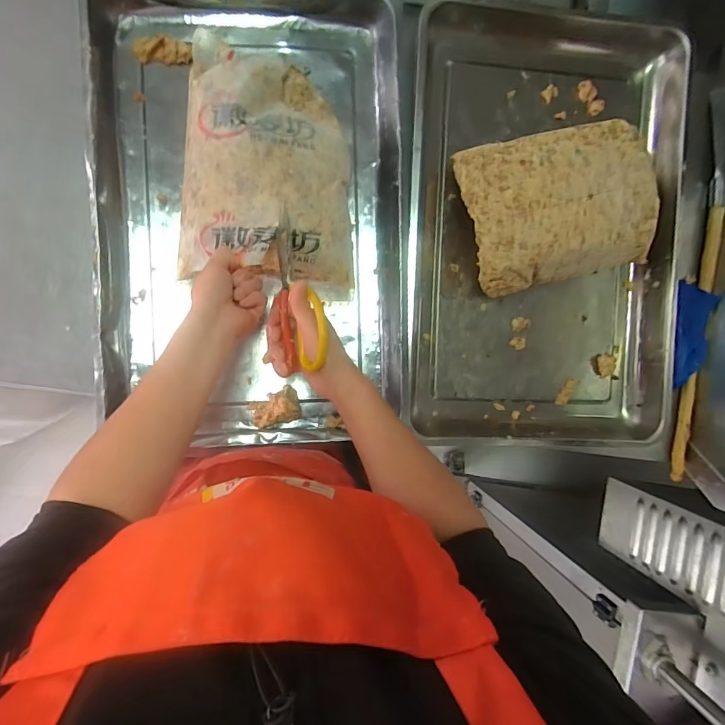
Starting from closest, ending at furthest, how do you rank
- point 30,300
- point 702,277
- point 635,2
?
1. point 30,300
2. point 702,277
3. point 635,2

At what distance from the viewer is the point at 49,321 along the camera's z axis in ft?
1.73

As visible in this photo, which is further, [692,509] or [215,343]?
[692,509]

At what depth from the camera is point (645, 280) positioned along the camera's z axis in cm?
64.9

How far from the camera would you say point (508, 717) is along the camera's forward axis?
18.5 centimetres

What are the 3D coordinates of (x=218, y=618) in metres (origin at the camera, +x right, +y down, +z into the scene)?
(-0.066, 0.116, 0.192)

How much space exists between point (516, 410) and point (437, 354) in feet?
0.48

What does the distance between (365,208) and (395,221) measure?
55mm

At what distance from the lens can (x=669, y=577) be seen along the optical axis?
755 millimetres

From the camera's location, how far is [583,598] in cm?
81.5

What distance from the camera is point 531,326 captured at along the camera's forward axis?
63.9cm

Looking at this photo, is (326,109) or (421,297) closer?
(326,109)

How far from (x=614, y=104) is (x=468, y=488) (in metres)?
1.00

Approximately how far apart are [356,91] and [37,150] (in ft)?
1.40

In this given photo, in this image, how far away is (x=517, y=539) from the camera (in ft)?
3.38

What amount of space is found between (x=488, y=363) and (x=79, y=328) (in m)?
0.56

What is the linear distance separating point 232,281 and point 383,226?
234 millimetres

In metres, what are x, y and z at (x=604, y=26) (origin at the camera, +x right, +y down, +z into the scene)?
(0.350, -0.492, 0.627)

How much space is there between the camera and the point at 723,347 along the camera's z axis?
0.65 m

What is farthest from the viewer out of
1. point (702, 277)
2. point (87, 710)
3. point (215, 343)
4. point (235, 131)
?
point (702, 277)

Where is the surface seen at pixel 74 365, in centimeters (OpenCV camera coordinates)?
(-38.1, 0.3, 53.3)

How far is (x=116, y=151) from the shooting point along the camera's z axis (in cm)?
51.0
